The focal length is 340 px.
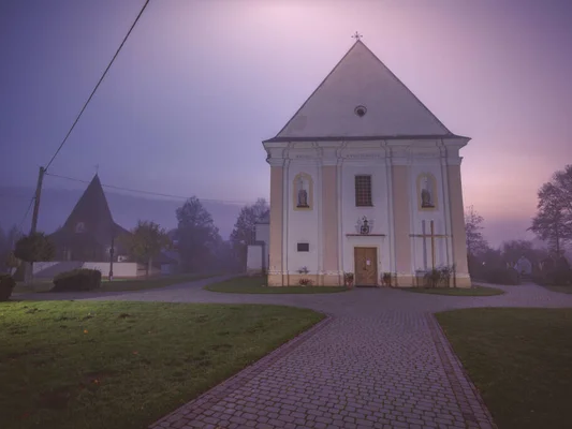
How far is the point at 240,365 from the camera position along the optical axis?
5.66m

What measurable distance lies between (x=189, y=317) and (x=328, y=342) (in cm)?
469

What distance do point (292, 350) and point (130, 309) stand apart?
7631 mm

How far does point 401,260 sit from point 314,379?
17742 millimetres

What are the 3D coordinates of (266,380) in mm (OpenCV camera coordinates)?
(-288, 2470, 5094)

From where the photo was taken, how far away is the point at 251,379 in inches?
201

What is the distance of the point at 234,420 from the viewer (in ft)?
12.4

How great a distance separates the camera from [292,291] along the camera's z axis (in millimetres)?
18788

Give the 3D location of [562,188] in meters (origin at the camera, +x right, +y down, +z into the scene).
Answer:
(31.02, -2.95, 38.79)

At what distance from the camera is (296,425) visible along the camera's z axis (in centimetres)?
372

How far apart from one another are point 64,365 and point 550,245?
5421cm

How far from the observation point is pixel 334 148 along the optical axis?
23048mm

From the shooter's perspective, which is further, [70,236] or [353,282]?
[70,236]

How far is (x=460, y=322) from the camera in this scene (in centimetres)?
992

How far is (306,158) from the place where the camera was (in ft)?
76.7

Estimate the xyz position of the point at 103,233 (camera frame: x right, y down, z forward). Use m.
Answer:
(-26.30, 2.70, 48.94)

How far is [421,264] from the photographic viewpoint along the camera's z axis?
21497 millimetres

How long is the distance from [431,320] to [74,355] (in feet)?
30.1

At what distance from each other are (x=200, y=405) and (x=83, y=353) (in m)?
3.46

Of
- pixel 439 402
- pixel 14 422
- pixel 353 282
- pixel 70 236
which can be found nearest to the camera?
pixel 14 422

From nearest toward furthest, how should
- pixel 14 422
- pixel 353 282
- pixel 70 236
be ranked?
pixel 14 422 < pixel 353 282 < pixel 70 236

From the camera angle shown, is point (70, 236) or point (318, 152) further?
point (70, 236)

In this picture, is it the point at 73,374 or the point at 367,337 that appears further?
the point at 367,337
